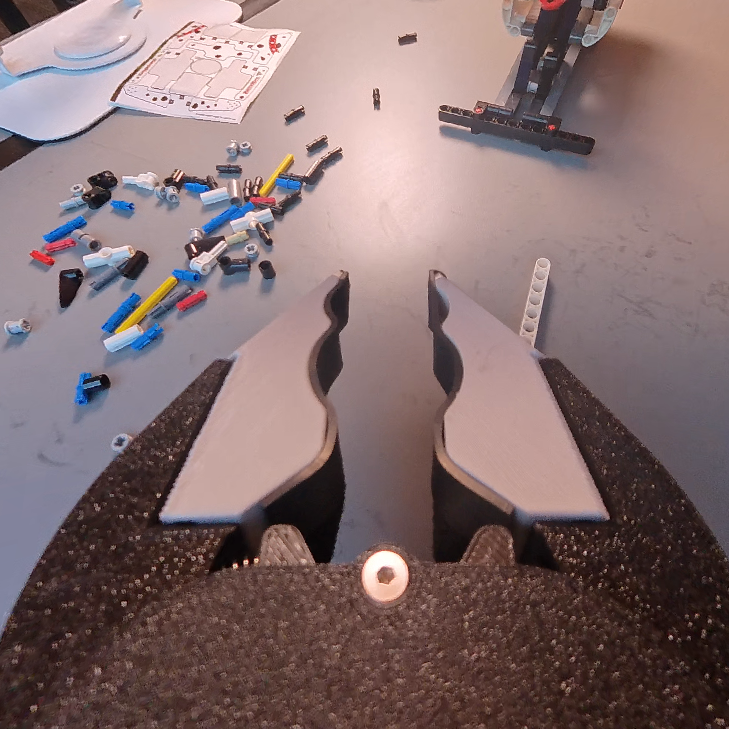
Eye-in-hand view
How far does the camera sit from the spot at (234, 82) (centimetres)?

30.4 cm

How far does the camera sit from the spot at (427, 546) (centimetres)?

16.1 cm

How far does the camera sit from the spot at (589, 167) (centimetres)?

23.2 cm

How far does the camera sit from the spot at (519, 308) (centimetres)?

19.9 cm

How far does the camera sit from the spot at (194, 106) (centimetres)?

29.4 cm

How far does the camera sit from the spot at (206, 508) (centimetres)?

6.9 cm

